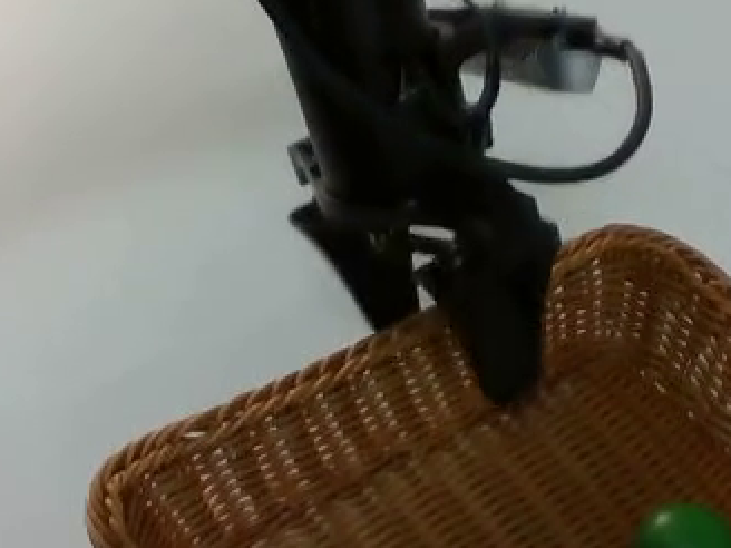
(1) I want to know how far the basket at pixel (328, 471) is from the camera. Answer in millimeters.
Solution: 573 mm
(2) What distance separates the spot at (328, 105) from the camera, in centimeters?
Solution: 51.1 cm
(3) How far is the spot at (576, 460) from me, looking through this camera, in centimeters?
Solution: 59.5 cm
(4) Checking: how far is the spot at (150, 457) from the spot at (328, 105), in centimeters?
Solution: 15.1 cm
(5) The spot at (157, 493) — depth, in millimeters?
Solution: 527 mm
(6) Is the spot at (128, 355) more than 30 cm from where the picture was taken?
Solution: yes
